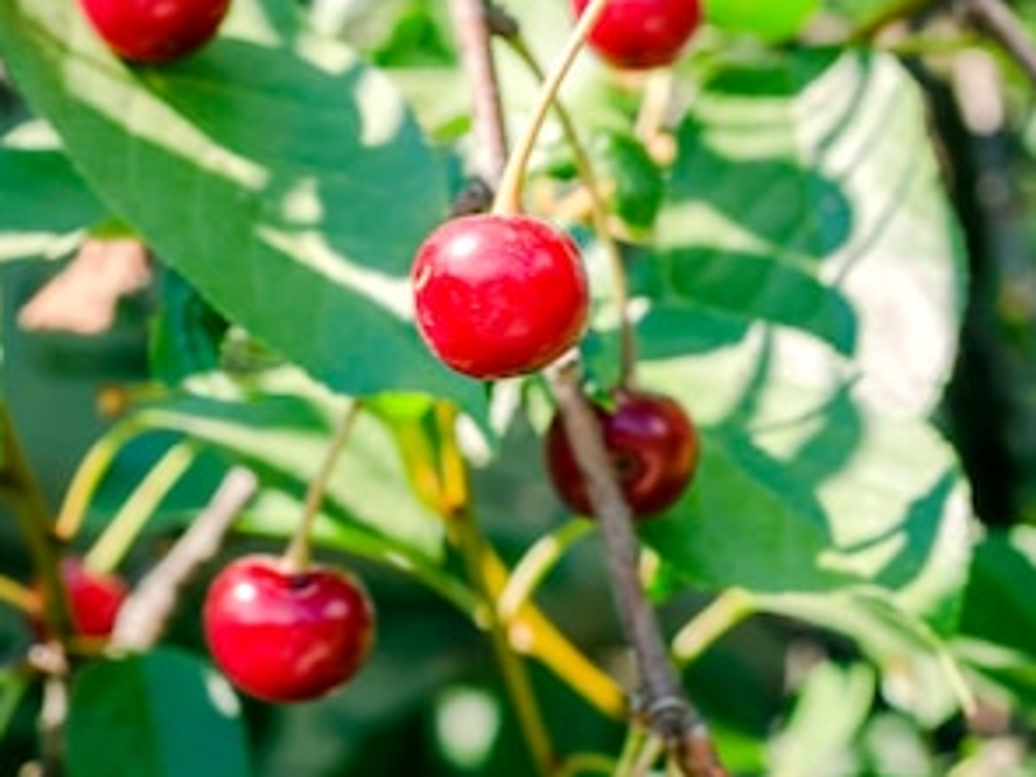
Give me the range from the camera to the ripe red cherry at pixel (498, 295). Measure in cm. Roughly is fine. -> 32
